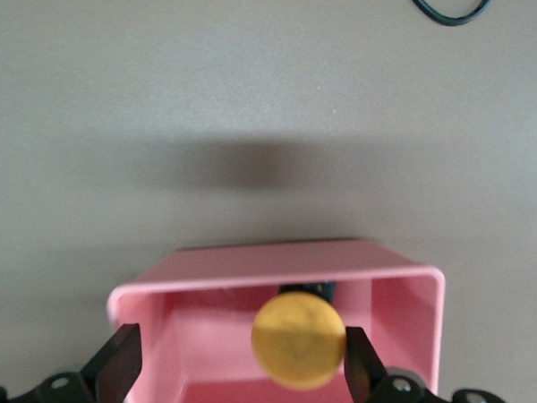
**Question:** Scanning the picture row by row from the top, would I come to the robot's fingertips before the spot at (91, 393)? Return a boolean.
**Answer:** True.

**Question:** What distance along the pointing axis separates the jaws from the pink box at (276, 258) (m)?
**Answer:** Roughly 0.024 meters ahead of the tips.

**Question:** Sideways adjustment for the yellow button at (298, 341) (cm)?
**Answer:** Around 2.2 centimeters right.

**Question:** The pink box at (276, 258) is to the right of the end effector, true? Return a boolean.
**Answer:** True

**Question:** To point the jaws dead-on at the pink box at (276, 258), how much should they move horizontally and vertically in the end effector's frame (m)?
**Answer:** Move the gripper 0.015 meters right and 0.031 meters up.

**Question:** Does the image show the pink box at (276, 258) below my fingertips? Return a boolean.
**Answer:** False.

